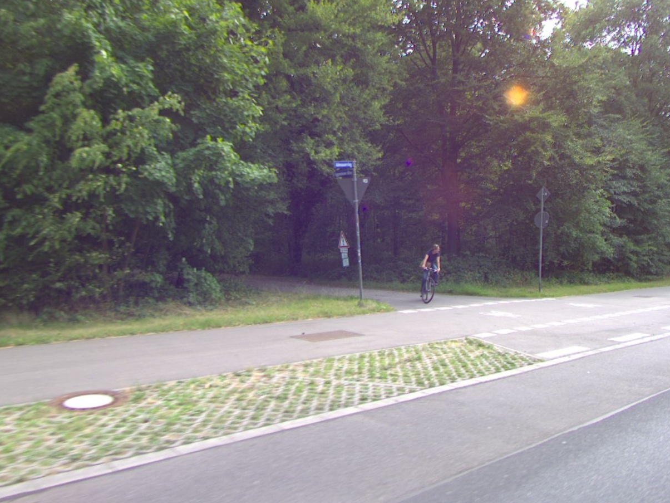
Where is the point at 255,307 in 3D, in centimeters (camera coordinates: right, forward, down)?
(-177, 1223, 120)

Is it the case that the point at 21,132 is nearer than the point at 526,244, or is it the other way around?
the point at 21,132

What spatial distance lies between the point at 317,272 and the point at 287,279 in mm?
1697

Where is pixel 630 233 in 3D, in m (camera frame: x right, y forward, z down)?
(14.04, 26.88, -0.80)

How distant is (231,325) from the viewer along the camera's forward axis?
10.4m

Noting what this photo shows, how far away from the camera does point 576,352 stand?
8786 millimetres

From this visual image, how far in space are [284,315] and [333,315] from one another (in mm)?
1153

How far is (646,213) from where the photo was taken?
1131 inches

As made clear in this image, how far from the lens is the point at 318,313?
12.0 meters

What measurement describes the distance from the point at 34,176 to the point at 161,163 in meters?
2.17

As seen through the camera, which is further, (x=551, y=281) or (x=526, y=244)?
(x=526, y=244)

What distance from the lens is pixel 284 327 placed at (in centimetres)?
1025

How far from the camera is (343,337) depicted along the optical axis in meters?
9.41

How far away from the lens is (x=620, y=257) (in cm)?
2784

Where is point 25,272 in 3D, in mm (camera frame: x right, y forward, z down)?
(-5765, 10048, 366)

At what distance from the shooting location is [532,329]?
35.7ft

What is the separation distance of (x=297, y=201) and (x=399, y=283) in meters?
11.6

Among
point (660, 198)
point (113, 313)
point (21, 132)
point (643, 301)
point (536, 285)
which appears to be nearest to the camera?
point (21, 132)

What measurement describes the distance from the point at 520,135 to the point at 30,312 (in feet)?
57.5

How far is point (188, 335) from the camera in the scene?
9.17 metres

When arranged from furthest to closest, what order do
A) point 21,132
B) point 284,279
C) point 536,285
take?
point 284,279 > point 536,285 > point 21,132

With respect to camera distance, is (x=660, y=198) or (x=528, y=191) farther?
(x=660, y=198)

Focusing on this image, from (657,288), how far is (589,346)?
1656cm
